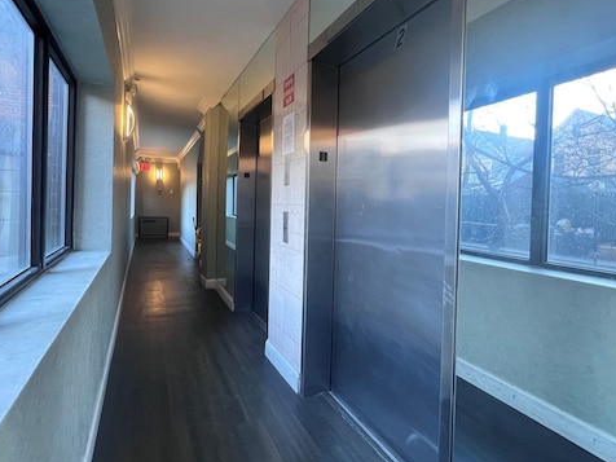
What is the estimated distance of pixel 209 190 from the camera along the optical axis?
4.98 metres

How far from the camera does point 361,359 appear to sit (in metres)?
2.14

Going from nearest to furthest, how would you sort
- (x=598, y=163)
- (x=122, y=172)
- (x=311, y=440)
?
(x=598, y=163)
(x=311, y=440)
(x=122, y=172)

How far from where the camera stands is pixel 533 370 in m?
1.94

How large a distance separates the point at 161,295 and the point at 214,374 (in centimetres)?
258

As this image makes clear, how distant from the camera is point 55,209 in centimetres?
212

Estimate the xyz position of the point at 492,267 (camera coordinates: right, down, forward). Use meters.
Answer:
(1.01, 0.19, 1.89)

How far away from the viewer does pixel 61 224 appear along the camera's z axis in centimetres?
232

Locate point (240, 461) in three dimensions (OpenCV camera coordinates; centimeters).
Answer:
(-35, 118, 185)

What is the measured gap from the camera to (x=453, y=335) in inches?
52.2

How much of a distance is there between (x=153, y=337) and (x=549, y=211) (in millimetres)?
3410

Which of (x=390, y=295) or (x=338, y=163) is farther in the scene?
(x=338, y=163)

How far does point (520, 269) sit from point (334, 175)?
4.04 ft

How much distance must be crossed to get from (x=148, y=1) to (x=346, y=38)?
1.70 m

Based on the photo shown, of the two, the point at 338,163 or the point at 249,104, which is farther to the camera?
the point at 249,104

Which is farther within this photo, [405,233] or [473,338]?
[473,338]

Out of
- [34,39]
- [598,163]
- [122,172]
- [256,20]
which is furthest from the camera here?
[122,172]

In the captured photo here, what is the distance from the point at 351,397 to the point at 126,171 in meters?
3.60

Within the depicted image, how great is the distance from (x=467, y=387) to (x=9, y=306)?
198 centimetres

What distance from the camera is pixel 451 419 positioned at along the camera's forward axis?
1358 millimetres

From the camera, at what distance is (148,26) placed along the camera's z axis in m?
2.90

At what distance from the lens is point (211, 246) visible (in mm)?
5164

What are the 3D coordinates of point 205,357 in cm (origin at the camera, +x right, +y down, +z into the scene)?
(-88, 107, 301)
